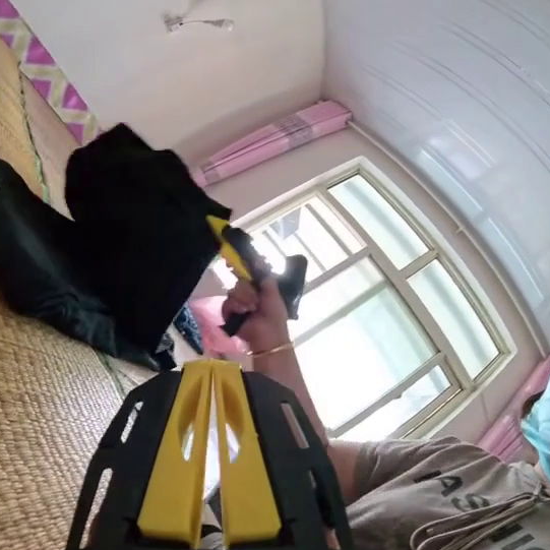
1. how much further is the surface at column 473, row 335 than the surface at column 23, row 130 from the cam
Give it in feet. A rough figure will do. Tell me briefly.
My estimate is 7 ft.
2. The surface at column 308, row 114 — depth? Give it in feet. A rough figure will do. Tell me briefly.
11 ft or so.
3. Tell me how far into the scene the surface at column 221, row 165 sits, measured from the camera. Give it in feet. A rough figure will do. Tell me briefly.
I'd estimate 9 ft.
4. Give the depth of the surface at column 364, row 270 relative to the camera. Give it in feet. A rough figure will do. Tell me briefly.
Its depth is about 9 ft.
